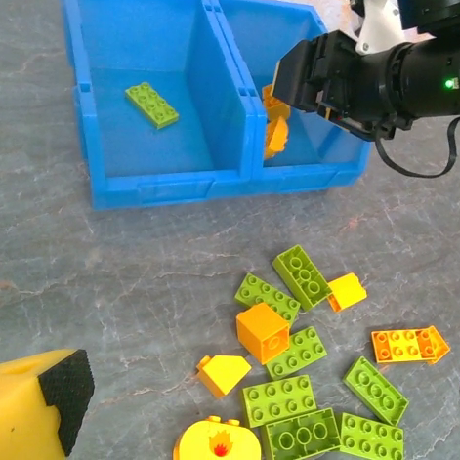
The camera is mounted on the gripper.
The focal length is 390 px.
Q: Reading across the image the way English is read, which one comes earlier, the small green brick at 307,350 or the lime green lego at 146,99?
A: the lime green lego
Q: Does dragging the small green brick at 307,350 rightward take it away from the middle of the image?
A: yes
